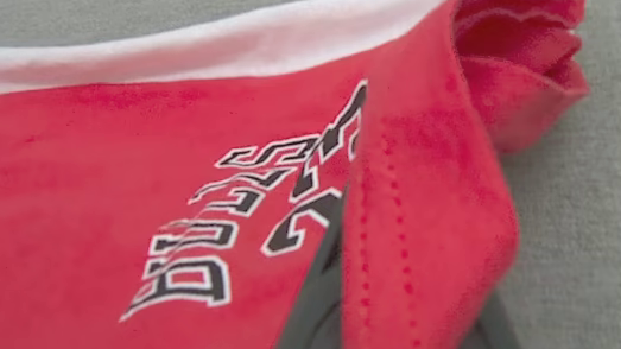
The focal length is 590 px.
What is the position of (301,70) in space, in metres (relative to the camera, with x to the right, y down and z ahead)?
(-0.003, -0.034, 0.194)

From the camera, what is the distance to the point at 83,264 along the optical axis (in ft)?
0.54

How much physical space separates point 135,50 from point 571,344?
0.17 meters

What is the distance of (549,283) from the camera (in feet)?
0.43

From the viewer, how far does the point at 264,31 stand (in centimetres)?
19.9

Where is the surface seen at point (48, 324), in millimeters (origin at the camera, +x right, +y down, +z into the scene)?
(-64, 36, 155)

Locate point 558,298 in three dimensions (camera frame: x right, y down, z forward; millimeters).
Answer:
(56, 28, 129)

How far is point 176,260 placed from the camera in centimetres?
15.2

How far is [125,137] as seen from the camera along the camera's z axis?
0.655 ft

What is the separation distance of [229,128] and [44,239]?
0.06 meters

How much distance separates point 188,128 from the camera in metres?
0.19

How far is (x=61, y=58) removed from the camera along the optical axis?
22.7cm

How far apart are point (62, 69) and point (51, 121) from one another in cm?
2.3

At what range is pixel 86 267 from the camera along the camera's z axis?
0.539 ft

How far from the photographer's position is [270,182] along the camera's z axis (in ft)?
0.52
